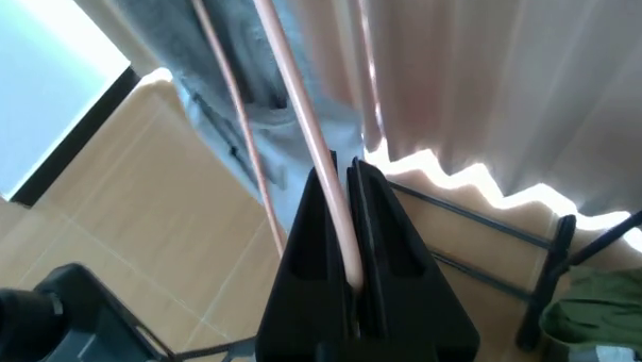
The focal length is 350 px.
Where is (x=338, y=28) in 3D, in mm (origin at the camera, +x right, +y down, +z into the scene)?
(39, -341, 775)

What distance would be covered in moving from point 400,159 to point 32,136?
168.4 cm

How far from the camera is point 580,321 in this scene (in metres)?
0.52

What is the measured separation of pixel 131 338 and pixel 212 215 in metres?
0.89

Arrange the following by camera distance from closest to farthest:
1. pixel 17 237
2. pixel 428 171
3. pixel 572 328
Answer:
pixel 572 328 < pixel 428 171 < pixel 17 237

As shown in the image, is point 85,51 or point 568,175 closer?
point 568,175

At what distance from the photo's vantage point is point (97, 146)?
1.62 metres

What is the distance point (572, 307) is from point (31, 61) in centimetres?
204.8

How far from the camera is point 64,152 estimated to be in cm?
166.9

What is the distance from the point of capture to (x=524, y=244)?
37.52 inches

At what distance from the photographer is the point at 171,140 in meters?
1.50

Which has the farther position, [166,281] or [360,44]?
[166,281]

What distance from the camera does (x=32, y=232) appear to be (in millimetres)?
1518

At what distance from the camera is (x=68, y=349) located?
41.8 cm

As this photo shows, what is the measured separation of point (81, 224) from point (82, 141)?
49.6 centimetres

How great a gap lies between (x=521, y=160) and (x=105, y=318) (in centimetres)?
101.5

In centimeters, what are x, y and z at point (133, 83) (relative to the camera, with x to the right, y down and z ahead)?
(-97.9, -50.7, 178.8)

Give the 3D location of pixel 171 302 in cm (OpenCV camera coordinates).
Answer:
(-52.7, 43.0, 120.3)

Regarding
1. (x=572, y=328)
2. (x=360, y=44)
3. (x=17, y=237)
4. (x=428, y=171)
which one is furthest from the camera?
(x=17, y=237)

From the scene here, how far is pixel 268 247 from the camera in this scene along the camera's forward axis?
3.868 ft

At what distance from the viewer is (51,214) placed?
1533mm

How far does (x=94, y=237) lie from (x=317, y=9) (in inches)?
51.40

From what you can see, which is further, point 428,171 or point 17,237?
point 17,237
